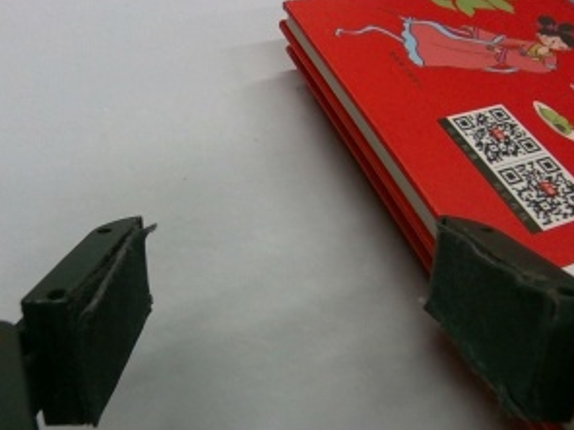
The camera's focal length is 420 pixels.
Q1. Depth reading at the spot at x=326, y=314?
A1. 12.9 cm.

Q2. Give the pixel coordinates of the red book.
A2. x=516, y=103

